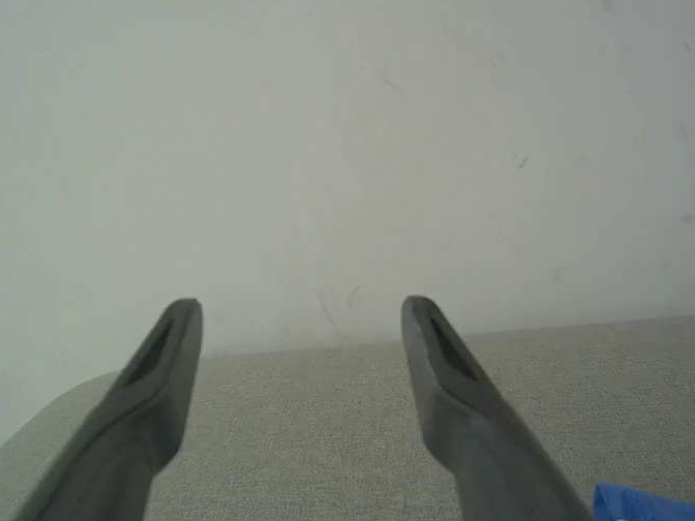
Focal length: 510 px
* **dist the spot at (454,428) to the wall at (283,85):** 48.1 cm
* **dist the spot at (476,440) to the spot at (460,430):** 0.5 cm
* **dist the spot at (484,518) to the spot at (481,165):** 47.4 cm
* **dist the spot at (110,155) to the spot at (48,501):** 57.7 cm
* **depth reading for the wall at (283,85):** 50.6 cm
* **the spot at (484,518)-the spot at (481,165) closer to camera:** The spot at (484,518)
